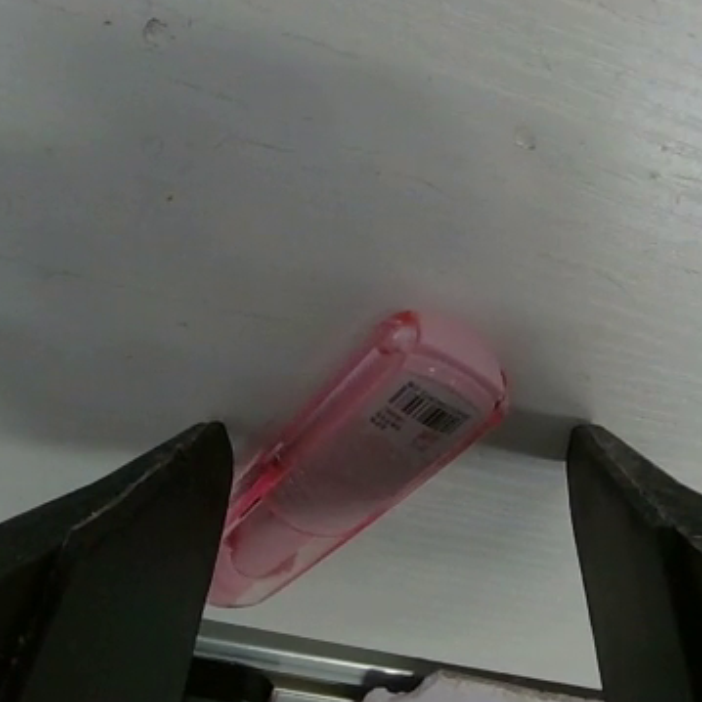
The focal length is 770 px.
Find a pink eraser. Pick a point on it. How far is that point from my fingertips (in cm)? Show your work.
Where the fingertips would meet: at (395, 437), depth ≈ 14.9 cm
Pink eraser: at (419, 394), depth ≈ 12.5 cm
Ahead = object depth - fingertip depth = 12.5 - 14.9 = -2.4 cm
Right of the fingertips ≈ 0.5 cm
Down from the fingertips ≈ -1.0 cm
Straight-line distance = √(ahead² + right² + down²) = √((-2.4)² + 0.5² + (-1.0)²) = 2.6 cm
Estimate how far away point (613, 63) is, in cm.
10.8
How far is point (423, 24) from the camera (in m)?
0.105
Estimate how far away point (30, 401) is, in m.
0.144
